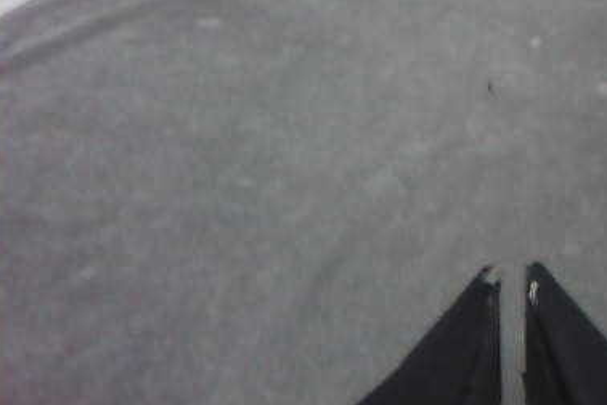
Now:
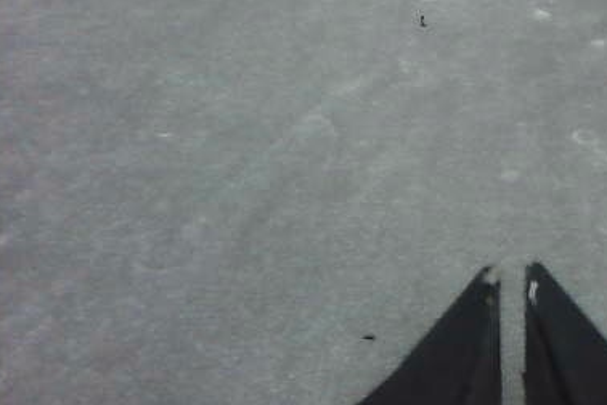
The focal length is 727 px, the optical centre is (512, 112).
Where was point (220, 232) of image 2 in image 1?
[292, 282]
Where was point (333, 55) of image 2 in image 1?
[404, 115]
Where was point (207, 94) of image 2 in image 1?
[285, 144]
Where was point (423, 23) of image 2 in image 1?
[490, 89]
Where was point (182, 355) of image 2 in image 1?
[251, 403]
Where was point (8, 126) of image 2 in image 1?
[98, 161]
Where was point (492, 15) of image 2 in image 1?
[557, 86]
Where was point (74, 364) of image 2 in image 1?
[149, 402]
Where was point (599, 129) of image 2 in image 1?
out of view
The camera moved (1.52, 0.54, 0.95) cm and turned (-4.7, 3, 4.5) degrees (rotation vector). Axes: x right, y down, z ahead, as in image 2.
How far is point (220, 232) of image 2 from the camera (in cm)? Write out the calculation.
In image 1: (292, 282)
Lens distortion: small
Without the rotation = (292, 282) rotated by (4.7, -3, -4.5) degrees = (266, 241)
Parallax in x = 266 - 220 = 46 px
Pixels from centre = 266 - 512 = -246 px
Depth = (focal length · move right - pixels from centre · move ahead) / parallax = (727 · 1.52 - (-246) · 0.95) / 46 = (1105.04 - (-233.7)) / 46 = 1338.74 / 46 = 29.1 cm
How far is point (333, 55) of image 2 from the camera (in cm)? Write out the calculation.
In image 1: (404, 115)
Lens distortion: small
Without the rotation = (404, 115) rotated by (4.7, -3, -4.5) degrees = (363, 65)
Parallax in x = 363 - 333 = 30 px
Pixels from centre = 363 - 512 = -149 px
Depth = (focal length · move right - pixels from centre · move ahead) / parallax = (727 · 1.52 - (-149) · 0.95) / 30 = (1105.04 - (-141.55)) / 30 = 1246.59 / 30 = 41.6 cm
